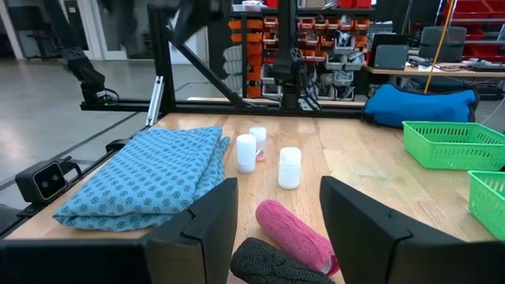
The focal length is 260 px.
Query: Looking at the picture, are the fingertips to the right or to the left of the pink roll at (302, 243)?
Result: left
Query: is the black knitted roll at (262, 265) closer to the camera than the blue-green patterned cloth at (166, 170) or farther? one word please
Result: closer
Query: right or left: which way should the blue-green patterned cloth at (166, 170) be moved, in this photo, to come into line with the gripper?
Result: right
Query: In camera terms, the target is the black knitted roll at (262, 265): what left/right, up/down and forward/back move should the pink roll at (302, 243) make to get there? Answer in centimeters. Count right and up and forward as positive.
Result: [-4.0, -1.5, -1.4]
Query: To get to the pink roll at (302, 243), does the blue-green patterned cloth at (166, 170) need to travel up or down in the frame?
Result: down
